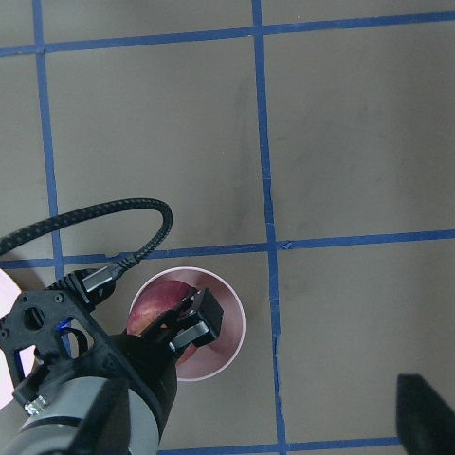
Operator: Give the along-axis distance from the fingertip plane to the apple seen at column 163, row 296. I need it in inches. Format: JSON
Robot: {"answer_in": 11.3}
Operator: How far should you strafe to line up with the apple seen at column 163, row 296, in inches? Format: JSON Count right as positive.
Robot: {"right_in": -3.1}
